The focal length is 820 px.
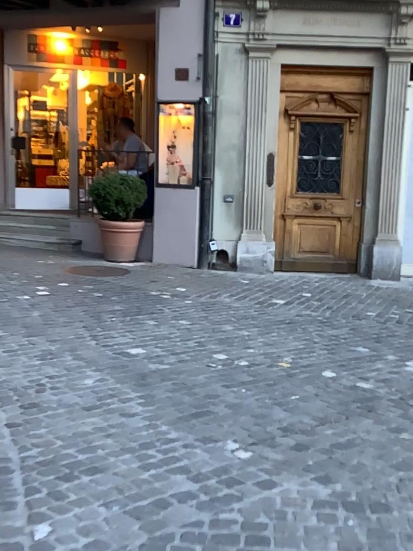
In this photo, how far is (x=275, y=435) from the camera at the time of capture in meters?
3.75

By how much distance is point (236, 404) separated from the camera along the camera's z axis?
4237 millimetres

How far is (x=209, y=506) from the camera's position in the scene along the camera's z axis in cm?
295

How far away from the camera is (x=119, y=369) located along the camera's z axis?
15.9ft

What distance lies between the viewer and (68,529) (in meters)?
2.74

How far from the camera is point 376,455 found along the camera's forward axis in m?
3.54

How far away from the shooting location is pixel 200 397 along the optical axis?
436 centimetres
